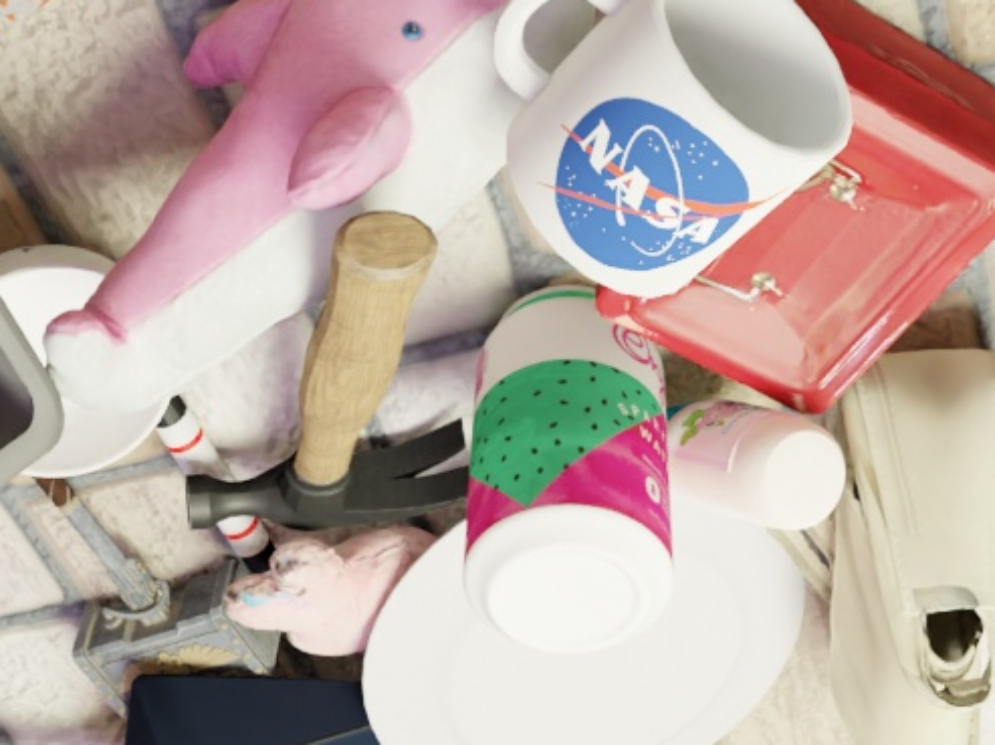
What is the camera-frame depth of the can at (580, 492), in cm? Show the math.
Edges: (568, 286), (568, 653)
True span across the view ~ 16.3 cm
Span in the image = 653 - 286 = 367 px
Focal length ~ 1850 px
Distance = focal length * true span / span in the image = 1850 * 16.3 / 367 = 82.2 cm
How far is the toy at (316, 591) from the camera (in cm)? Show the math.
Edges: (227, 613), (434, 540)
True span across the view ~ 11.2 cm
Span in the image = sqrt((434 - 227)**2 + (613 - 540)**2) = 219 px
Distance = focal length * true span / span in the image = 1850 * 11.2 / 219 = 94.6 cm
